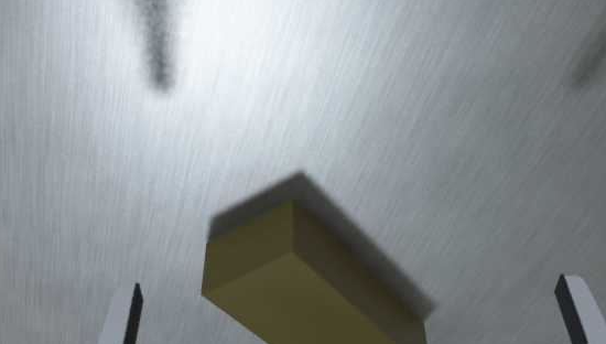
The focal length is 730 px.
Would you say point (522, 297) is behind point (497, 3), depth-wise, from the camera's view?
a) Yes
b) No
a
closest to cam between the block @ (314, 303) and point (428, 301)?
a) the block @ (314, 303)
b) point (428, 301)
a
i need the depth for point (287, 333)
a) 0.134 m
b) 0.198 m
b
